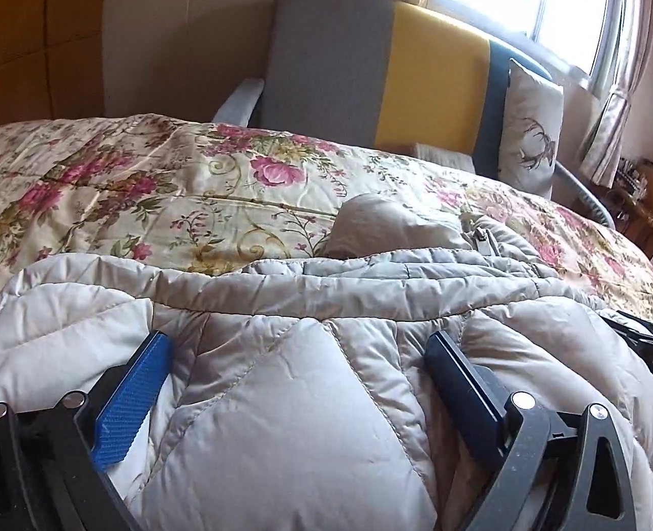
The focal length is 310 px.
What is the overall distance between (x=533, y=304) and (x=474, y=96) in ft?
3.531

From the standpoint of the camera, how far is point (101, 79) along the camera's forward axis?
854 millimetres

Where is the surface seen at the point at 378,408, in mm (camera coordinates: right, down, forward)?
(18, 48, 97)

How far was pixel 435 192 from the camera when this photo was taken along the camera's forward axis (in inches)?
14.43

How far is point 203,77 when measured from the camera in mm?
975

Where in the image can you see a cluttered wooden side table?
(650, 209)

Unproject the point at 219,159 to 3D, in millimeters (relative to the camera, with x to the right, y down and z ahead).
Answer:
(-115, -114, 312)

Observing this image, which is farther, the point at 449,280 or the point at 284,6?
the point at 284,6

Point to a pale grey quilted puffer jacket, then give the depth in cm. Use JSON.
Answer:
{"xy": [279, 423], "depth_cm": 8.3}

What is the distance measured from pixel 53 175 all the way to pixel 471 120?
117.6 cm

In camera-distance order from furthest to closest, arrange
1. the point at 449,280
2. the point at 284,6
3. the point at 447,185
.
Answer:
the point at 284,6 > the point at 447,185 > the point at 449,280

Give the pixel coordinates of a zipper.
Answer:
[483, 240]

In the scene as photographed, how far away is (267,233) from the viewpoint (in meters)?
0.248

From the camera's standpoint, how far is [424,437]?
9.0cm

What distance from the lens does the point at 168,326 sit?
0.122 meters

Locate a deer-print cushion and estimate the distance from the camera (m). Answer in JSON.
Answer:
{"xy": [531, 133], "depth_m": 0.863}

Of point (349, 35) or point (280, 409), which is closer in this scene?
point (280, 409)

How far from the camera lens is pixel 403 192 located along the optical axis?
1.117 ft

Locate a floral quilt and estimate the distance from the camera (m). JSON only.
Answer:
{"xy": [122, 194], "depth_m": 0.251}

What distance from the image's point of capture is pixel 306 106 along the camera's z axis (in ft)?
3.003

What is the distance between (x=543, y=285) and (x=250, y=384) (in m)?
0.168

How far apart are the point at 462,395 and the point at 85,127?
1.824 feet
